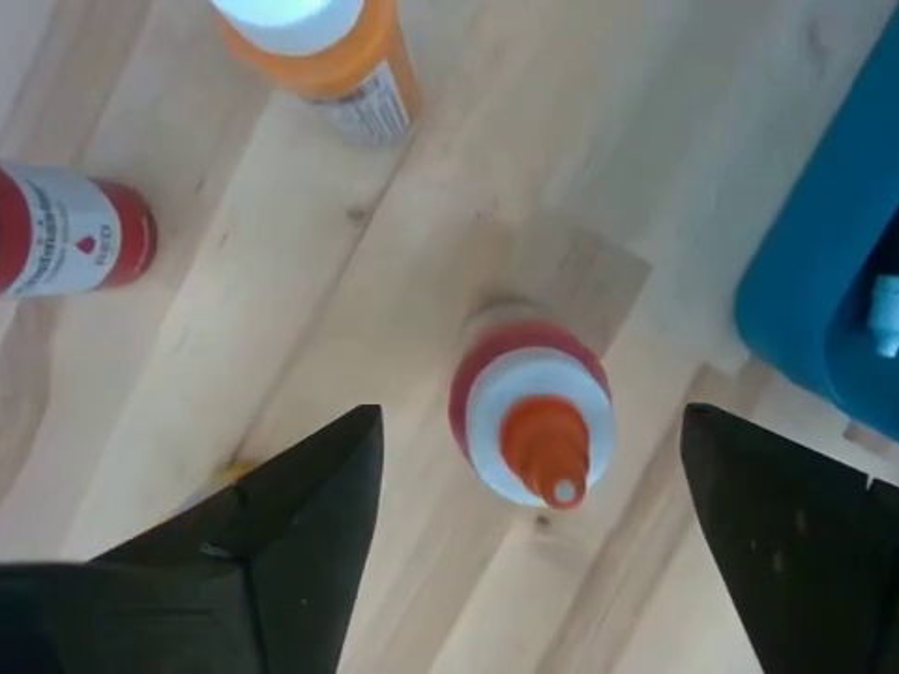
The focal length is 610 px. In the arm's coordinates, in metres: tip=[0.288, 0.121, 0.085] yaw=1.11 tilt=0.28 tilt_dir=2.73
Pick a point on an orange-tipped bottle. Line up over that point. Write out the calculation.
Orange-tipped bottle: pixel (532, 416)
Going straight down, the gripper lands at: (546, 439)
Error right in the image: about -0.003 m
Error up in the image: about 0.005 m
Image right, in the arm's axes = (cos(yaw), sin(yaw)) = (cos(1.11), sin(1.11)) = (0.445, 0.896)
Image up, in the arm's axes = (-sin(yaw), cos(yaw)) = (-0.896, 0.445)
Move = error right * image right + error up * image up = -0.003 * (0.445, 0.896) + 0.005 * (-0.896, 0.445) = (-0.006, 0.000) m
New position = tip + move = (0.288, 0.121) + (-0.006, 0.000) = (0.282, 0.121) m
Distance to move = sqrt((-0.006)^2 + 0.000^2) = 0.006 m
Lined up before the move (within 0.02 m)? 0.006 < 0.02, so yes
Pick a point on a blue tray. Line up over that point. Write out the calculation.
Blue tray: pixel (810, 321)
Going straight down, the gripper lands at: (546, 439)
Error right in the image: about 0.070 m
Error up in the image: about 0.018 m
Image right, in the arm's axes = (cos(yaw), sin(yaw)) = (cos(1.11), sin(1.11)) = (0.445, 0.896)
Image up, in the arm's axes = (-sin(yaw), cos(yaw)) = (-0.896, 0.445)
Move = error right * image right + error up * image up = 0.070 * (0.445, 0.896) + 0.018 * (-0.896, 0.445) = (0.015, 0.071) m
New position = tip + move = (0.288, 0.121) + (0.015, 0.071) = (0.303, 0.192) m
Distance to move = sqrt(0.015^2 + 0.071^2) = 0.073 m
Lined up before the move (within 0.02 m)? 0.073 >= 0.02, so no
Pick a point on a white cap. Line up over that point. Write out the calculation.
White cap: pixel (315, 45)
Going straight down, the gripper lands at: (546, 439)
Error right in the image: about -0.043 m
Error up in the image: about 0.070 m
Image right, in the arm's axes = (cos(yaw), sin(yaw)) = (cos(1.11), sin(1.11)) = (0.445, 0.896)
Image up, in the arm's axes = (-sin(yaw), cos(yaw)) = (-0.896, 0.445)
Move = error right * image right + error up * image up = -0.043 * (0.445, 0.896) + 0.070 * (-0.896, 0.445) = (-0.082, -0.007) m
New position = tip + move = (0.288, 0.121) + (-0.082, -0.007) = (0.206, 0.114) m
Distance to move = sqrt((-0.082)^2 + (-0.007)^2) = 0.082 m
Lined up before the move (within 0.02 m)? 0.082 >= 0.02, so no
